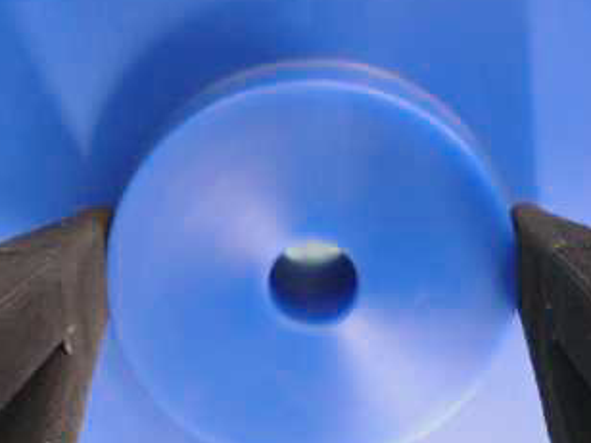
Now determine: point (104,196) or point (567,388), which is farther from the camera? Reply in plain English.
Of the two, point (104,196) and point (567,388), the farther is point (104,196).
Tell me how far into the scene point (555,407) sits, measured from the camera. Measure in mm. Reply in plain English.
The picture puts point (555,407) at a depth of 144 mm.
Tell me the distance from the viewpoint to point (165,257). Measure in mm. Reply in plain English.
The camera sees point (165,257) at a depth of 159 mm.
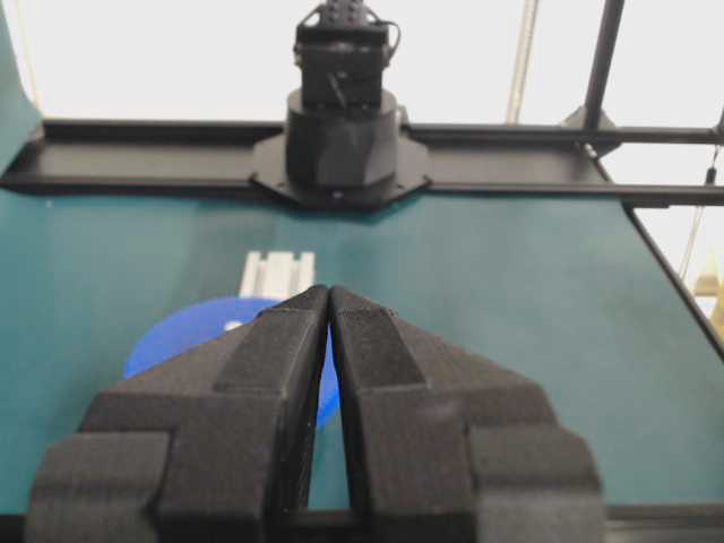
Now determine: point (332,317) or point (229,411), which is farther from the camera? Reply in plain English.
Of the two, point (332,317) and point (229,411), the farther is point (332,317).
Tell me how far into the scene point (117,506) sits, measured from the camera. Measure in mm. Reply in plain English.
The picture puts point (117,506) at a depth of 76 mm.
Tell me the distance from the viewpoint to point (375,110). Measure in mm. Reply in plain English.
The camera sees point (375,110) at a depth of 772 mm.
